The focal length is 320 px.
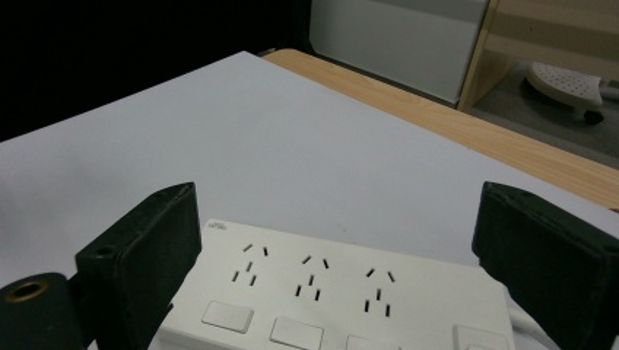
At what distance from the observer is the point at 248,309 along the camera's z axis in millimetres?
194

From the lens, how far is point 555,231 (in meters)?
0.07

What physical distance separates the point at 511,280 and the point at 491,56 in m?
1.57

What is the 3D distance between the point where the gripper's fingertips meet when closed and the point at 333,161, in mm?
222

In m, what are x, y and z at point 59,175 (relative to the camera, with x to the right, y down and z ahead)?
(-0.262, 0.001, 0.331)

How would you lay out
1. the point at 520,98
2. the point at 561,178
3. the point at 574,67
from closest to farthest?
the point at 561,178
the point at 574,67
the point at 520,98

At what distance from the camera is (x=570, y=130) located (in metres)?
1.35

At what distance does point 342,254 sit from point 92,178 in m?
0.27

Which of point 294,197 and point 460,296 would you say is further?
point 294,197

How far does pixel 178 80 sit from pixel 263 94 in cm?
14.5

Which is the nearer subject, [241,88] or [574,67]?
[241,88]

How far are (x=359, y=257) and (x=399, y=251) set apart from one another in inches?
1.84

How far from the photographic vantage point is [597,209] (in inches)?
10.71

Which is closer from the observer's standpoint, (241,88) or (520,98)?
(241,88)

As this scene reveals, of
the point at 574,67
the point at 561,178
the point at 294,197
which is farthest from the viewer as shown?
the point at 574,67

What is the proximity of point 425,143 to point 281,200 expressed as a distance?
0.17 m

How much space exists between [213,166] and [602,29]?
1312 millimetres

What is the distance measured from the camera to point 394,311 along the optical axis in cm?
19.1

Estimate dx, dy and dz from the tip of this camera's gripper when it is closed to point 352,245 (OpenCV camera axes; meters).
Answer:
(0.022, 0.044, 0.113)

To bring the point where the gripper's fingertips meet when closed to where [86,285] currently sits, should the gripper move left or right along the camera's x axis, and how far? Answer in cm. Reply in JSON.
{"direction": "left", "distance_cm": 5.1}

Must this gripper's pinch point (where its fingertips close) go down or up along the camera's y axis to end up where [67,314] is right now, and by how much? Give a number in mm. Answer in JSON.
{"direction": "down", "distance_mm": 17}

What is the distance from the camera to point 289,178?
0.32 meters

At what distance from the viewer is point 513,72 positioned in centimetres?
174.2

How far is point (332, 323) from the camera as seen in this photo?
7.38 inches

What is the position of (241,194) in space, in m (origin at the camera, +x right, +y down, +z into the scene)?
(-0.064, 0.019, 0.301)

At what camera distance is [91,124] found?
402 mm

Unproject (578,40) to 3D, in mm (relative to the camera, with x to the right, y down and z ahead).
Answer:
(899, -449, 1050)
